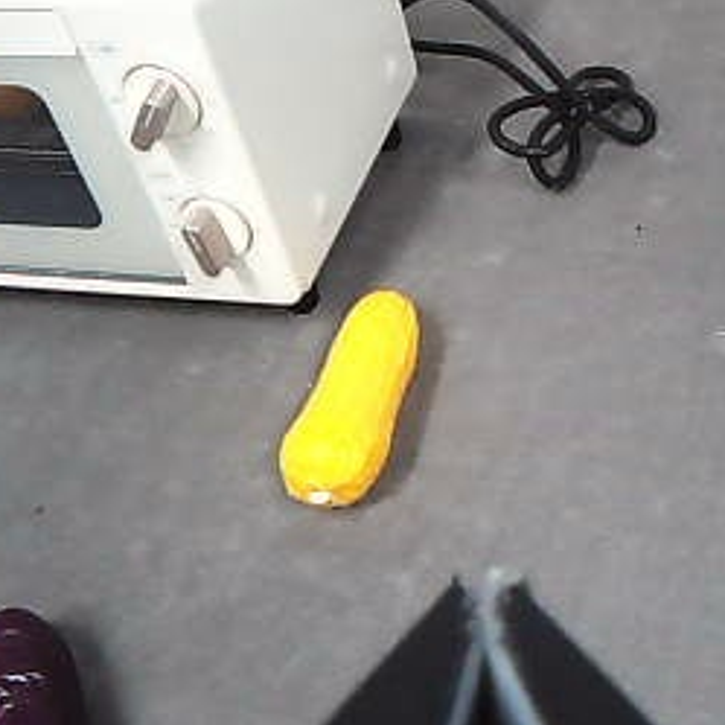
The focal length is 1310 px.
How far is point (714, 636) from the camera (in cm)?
53.3
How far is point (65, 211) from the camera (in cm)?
67.5
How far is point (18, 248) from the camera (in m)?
0.70
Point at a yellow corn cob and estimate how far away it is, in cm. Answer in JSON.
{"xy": [333, 452], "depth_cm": 58.6}
